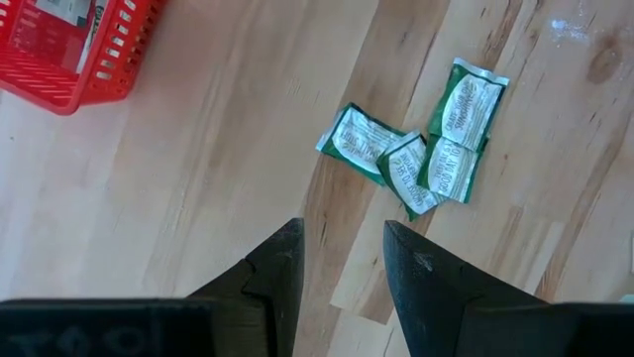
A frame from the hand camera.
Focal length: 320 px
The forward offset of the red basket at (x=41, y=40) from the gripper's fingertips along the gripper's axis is 5.3 inches.
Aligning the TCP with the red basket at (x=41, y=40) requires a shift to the left.
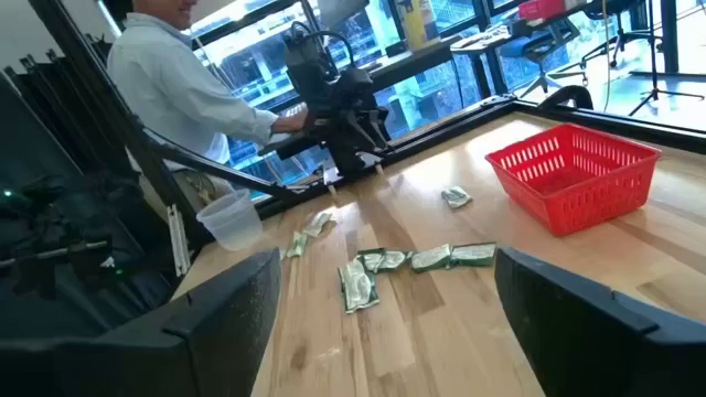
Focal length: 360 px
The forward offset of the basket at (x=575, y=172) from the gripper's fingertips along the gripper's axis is 12.9 inches.
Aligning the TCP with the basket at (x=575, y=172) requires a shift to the right.
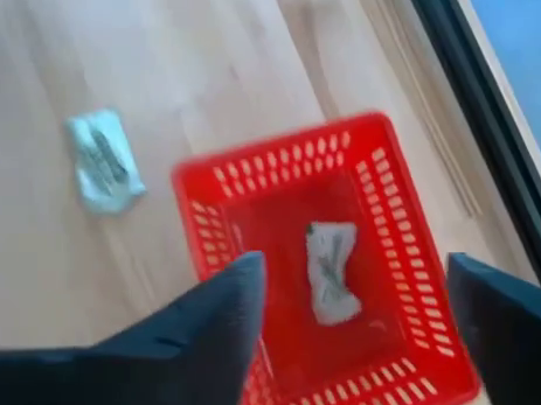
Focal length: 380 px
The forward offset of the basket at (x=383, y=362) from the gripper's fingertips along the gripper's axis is 3.2 inches.
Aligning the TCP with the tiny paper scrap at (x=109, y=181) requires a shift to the left.
